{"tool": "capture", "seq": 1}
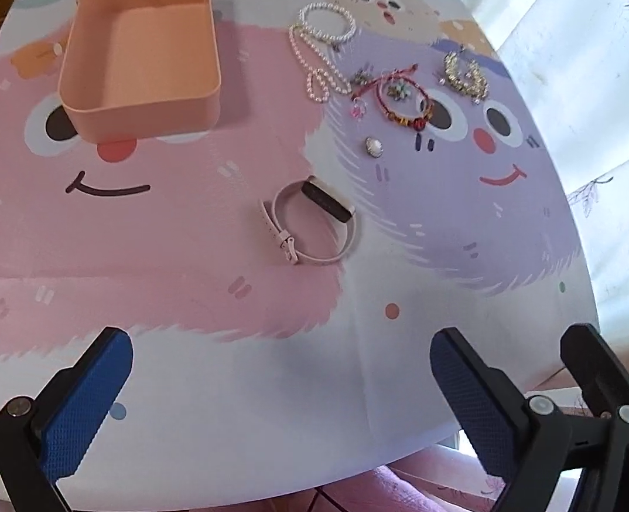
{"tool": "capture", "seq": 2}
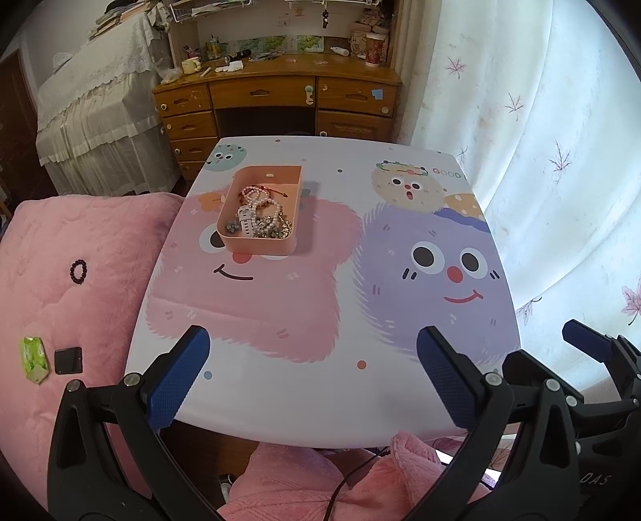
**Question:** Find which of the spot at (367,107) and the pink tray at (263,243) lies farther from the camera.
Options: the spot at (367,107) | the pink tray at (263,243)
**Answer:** the spot at (367,107)

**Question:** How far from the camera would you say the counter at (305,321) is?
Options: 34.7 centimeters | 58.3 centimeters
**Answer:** 34.7 centimeters

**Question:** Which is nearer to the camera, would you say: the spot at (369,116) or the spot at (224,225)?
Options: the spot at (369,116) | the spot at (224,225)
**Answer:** the spot at (224,225)

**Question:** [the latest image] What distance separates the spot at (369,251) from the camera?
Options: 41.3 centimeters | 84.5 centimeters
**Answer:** 41.3 centimeters

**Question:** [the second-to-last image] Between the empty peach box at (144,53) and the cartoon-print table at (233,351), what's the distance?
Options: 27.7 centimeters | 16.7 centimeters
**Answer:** 27.7 centimeters

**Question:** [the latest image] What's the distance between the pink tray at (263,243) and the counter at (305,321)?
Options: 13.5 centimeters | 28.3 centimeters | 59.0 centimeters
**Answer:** 13.5 centimeters

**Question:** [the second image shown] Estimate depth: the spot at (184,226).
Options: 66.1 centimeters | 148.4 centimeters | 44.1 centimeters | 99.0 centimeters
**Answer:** 44.1 centimeters

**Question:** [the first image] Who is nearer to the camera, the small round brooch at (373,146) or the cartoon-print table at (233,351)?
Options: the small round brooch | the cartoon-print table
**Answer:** the cartoon-print table

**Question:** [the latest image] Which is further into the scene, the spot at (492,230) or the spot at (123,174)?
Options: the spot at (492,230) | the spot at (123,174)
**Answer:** the spot at (123,174)

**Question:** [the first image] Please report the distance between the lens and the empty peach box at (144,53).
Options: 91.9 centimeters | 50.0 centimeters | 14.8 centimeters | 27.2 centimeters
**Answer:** 27.2 centimeters

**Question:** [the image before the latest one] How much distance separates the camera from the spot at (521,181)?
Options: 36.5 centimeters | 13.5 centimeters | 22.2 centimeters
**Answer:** 36.5 centimeters

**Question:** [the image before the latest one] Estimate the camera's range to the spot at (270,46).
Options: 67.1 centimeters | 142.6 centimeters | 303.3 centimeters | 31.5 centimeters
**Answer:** 31.5 centimeters

